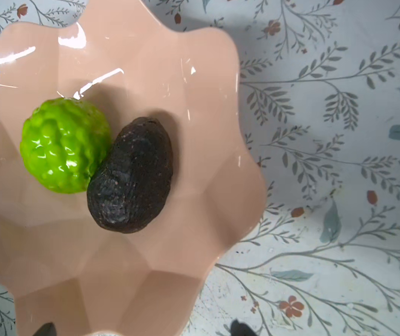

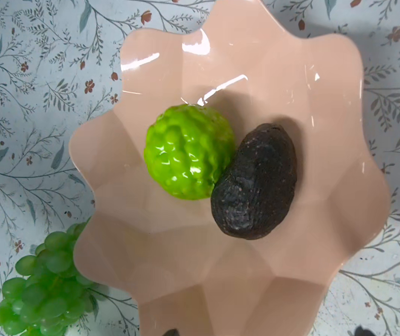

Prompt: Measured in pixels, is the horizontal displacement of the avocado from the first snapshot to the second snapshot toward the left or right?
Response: right

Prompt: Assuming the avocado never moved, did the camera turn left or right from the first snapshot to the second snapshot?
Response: left

